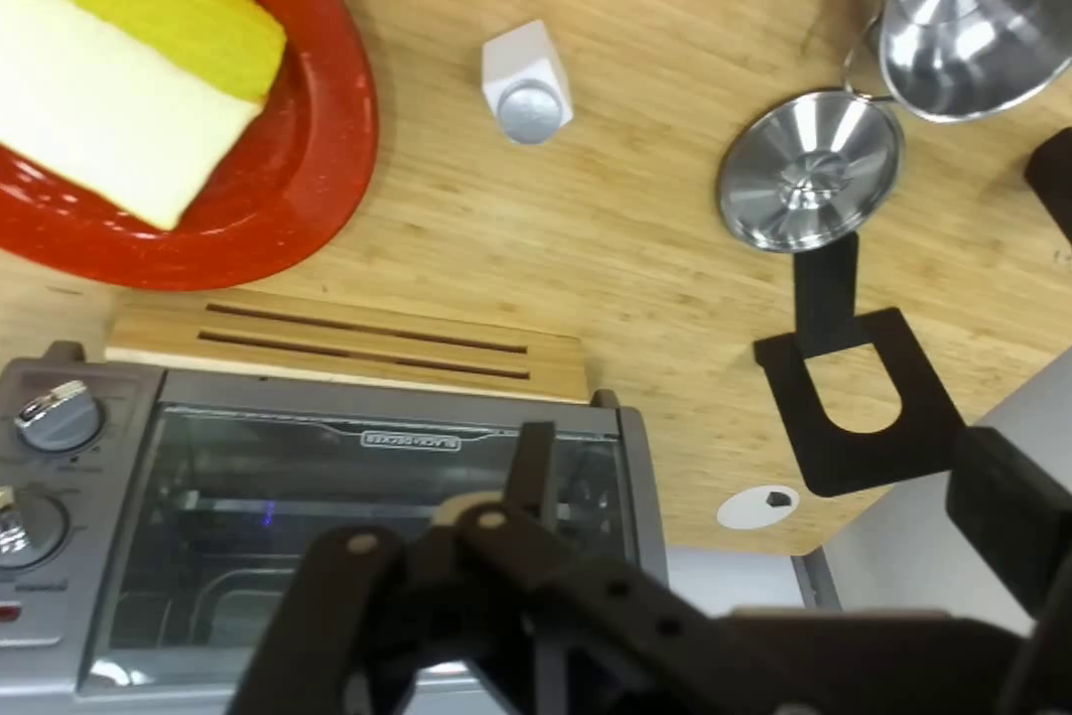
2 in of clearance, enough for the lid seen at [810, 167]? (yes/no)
No

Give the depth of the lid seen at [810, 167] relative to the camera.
Approx. 47.5 cm

